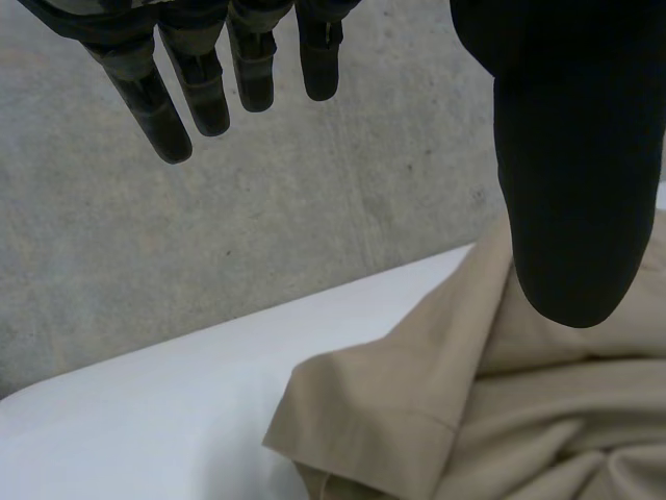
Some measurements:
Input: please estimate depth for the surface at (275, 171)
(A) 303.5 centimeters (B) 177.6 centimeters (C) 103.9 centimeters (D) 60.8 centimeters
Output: (D) 60.8 centimeters
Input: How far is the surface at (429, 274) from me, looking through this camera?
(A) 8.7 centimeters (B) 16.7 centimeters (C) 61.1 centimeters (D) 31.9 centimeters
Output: (C) 61.1 centimeters
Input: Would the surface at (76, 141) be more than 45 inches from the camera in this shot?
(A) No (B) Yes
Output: (A) No
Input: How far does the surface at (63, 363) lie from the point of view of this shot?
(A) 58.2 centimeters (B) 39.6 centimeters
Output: (A) 58.2 centimeters
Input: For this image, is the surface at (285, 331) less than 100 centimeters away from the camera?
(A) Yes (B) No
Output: (A) Yes
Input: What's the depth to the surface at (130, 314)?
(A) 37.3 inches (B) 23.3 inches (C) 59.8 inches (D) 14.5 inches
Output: (B) 23.3 inches
